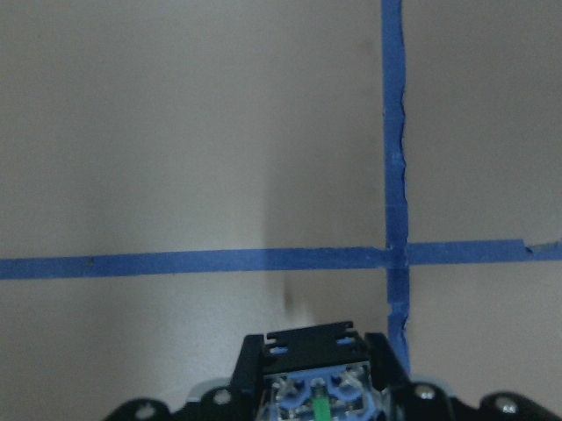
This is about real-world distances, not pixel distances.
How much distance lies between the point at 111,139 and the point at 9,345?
110mm

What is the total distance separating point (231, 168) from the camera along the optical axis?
0.183 meters

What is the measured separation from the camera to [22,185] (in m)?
0.188

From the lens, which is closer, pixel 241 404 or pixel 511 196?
pixel 241 404

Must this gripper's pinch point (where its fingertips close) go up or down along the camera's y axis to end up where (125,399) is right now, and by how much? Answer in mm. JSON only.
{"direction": "down", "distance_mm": 30}

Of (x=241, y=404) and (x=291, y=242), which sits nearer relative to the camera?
(x=241, y=404)

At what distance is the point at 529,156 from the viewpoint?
0.176 m

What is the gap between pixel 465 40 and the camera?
17.4 cm

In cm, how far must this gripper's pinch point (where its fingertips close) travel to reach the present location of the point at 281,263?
4.3

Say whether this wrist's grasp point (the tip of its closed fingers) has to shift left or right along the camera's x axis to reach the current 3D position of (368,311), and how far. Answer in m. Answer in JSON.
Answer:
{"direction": "right", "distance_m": 0.026}

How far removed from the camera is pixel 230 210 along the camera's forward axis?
0.602 ft

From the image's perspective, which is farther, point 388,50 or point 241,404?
point 388,50

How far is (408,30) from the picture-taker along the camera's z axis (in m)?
0.175

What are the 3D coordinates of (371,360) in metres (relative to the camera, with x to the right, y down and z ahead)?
(0.031, 0.051, 0.139)

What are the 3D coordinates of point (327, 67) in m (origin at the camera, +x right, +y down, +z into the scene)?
(0.020, -0.063, 0.178)

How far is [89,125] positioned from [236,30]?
7.9cm

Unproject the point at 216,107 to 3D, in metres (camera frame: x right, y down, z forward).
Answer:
(-0.029, -0.047, 0.181)

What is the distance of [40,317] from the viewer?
0.191 metres

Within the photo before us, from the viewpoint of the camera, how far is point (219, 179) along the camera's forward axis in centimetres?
18.3

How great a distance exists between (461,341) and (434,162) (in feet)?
0.264

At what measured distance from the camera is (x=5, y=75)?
18.6cm

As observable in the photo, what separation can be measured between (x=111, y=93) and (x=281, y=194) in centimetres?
8.9

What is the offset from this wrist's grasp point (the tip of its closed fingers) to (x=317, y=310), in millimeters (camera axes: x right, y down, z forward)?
(4, -13, 23)

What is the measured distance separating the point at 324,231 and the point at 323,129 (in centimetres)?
4.5

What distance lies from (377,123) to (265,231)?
0.224 feet
